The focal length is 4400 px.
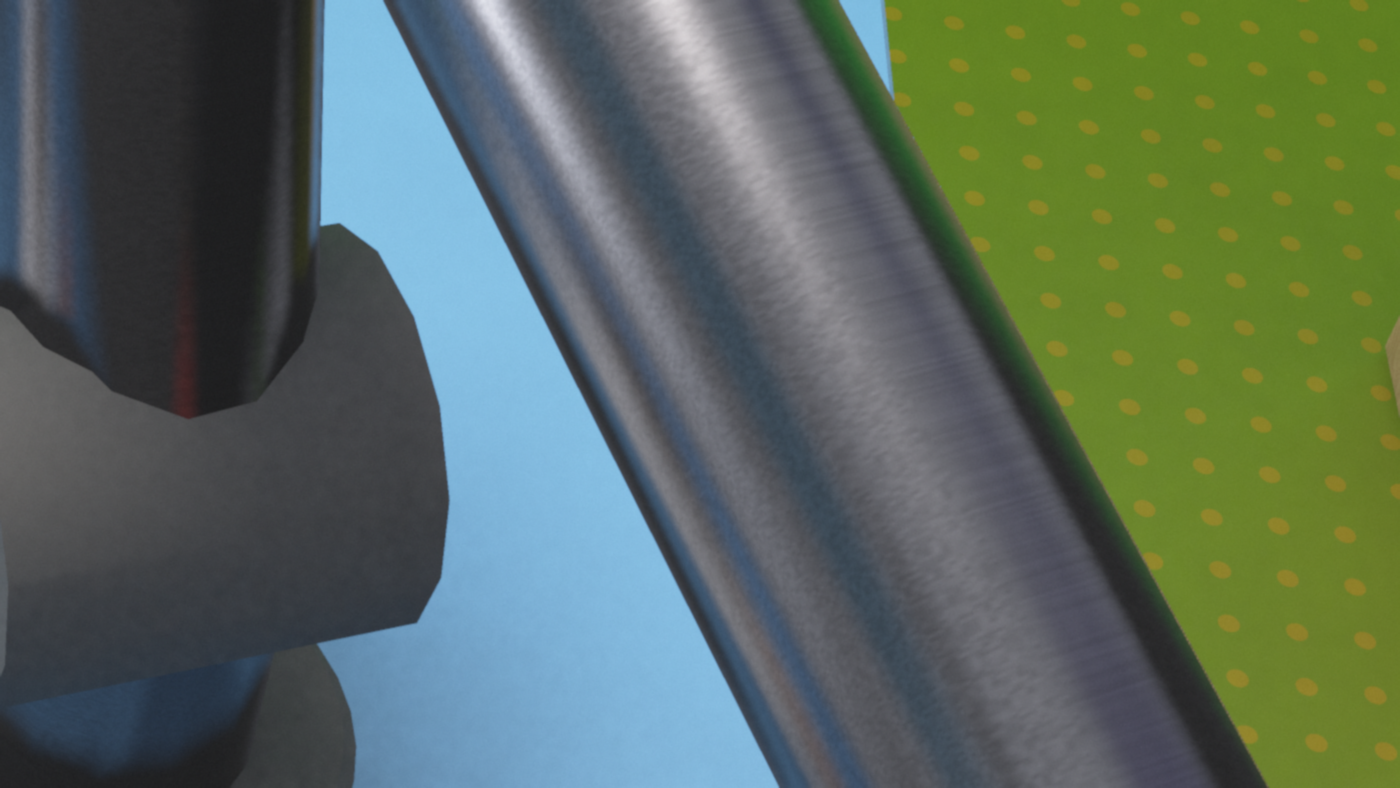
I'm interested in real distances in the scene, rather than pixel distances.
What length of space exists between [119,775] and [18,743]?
2.6 cm

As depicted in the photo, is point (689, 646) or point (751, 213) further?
point (689, 646)

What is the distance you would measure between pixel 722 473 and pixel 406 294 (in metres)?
0.545

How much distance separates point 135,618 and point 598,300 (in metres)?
0.257

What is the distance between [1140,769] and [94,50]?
34.0 cm

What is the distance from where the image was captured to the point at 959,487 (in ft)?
2.546

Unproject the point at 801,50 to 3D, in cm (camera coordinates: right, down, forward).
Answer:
(1.9, -6.4, 81.5)

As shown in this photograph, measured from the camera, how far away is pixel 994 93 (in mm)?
2700

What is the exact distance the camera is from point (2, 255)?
1.023m

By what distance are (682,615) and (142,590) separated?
266 millimetres

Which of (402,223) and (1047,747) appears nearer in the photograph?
(1047,747)

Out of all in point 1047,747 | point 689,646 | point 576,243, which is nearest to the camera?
point 1047,747

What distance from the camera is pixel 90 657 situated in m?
1.032

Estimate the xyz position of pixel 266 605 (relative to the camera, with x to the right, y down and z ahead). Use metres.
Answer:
(-0.103, 0.050, 1.046)

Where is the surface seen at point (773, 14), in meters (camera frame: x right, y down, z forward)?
(0.014, -0.071, 0.817)

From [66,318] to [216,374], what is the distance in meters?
0.037

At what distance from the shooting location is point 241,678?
1.090 metres

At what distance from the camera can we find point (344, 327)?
1048 mm

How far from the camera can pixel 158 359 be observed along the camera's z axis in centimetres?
101.7

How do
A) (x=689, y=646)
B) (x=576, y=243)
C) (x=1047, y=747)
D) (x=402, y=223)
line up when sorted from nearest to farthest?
1. (x=1047, y=747)
2. (x=576, y=243)
3. (x=689, y=646)
4. (x=402, y=223)

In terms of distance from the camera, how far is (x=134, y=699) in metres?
1.075

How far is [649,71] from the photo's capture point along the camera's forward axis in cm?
80.7
